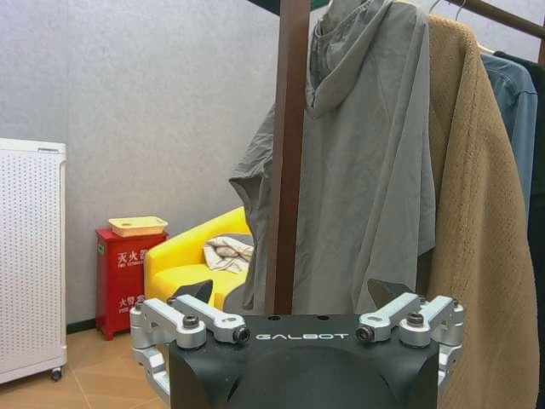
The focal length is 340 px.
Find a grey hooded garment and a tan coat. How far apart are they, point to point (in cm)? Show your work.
Grey hooded garment: at (366, 225), depth: about 45.9 cm
Tan coat: at (481, 263), depth: about 42.4 cm
Difference across the image: about 14.5 cm
Depth difference = 45.9 - 42.4 = 3.5 cm
Distance = sqrt(difference across the image^2 + depth difference^2) = sqrt(14.5^2 + 3.5^2) = 14.9 cm
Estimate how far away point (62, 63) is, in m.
1.711
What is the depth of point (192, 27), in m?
2.156
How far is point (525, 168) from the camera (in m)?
0.496
